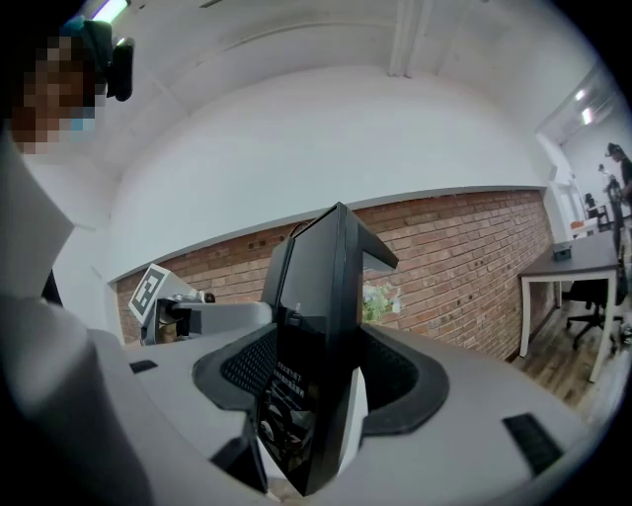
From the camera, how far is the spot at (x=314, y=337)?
Approx. 4 inches
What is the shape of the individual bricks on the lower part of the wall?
The bricks are rectangular.
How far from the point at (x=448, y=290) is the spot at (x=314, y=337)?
Approx. 38 inches
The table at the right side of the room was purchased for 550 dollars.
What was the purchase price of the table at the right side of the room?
The table was purchased for 550 dollars.
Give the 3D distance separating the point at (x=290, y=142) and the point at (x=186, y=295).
Approx. 37 inches
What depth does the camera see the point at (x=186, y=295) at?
Approx. 5 inches
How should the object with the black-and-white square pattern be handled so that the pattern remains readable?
Hold it by its edges.
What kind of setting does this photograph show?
It shows an indoor room resembling an office or workshop, with desks or tables.
